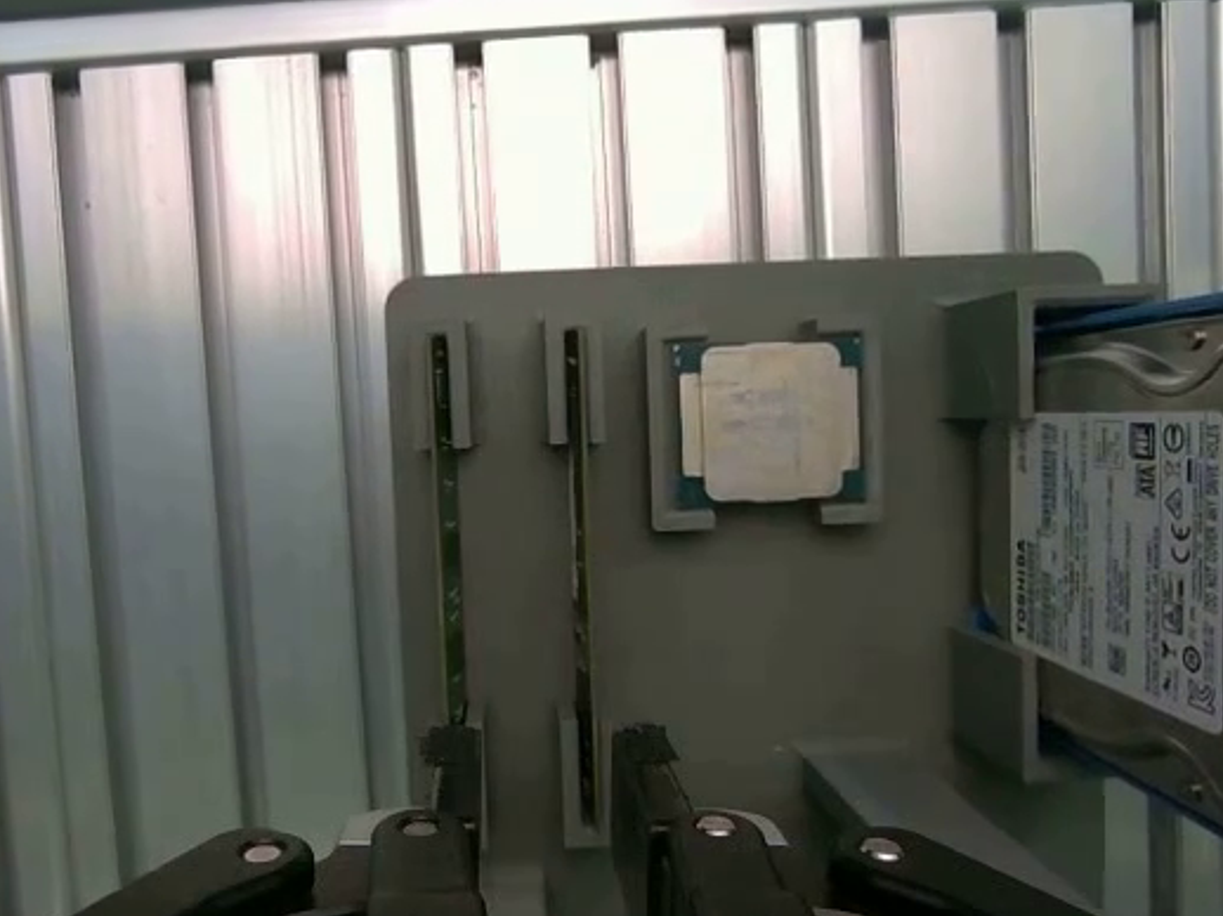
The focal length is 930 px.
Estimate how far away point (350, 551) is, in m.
0.279
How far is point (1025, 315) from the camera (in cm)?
22.9
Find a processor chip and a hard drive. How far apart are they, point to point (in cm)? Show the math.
Processor chip: at (773, 421), depth ≈ 25.5 cm
Hard drive: at (1127, 574), depth ≈ 20.0 cm
Difference across the image ≈ 7.1 cm
Depth difference = 25.5 − 20.0 = 5.5 cm
Total distance = √(difference across the image² + depth difference²) = √(7.1² + 5.5²) = 9.0 cm
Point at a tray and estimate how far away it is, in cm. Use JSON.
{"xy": [761, 671], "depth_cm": 27.1}
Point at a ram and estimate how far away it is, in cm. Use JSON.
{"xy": [577, 574], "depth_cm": 26.1}
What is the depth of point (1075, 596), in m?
0.218
